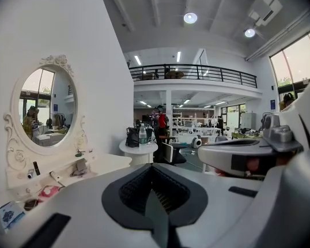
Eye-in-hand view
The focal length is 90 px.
Which is closer: pixel (149, 131), pixel (213, 68)?
A: pixel (213, 68)
B: pixel (149, 131)
B
Find the distance between pixel (193, 157) and the camera.
A: 4.07 m
B: 2.40 m
B
How far would I have to move to get from pixel (218, 168) to pixel (193, 157) in a straight line?
A: 1.37 m
B: 2.71 m
B
Find the distance between pixel (177, 62) and the camera.
A: 10.09 m
B: 4.96 m
B
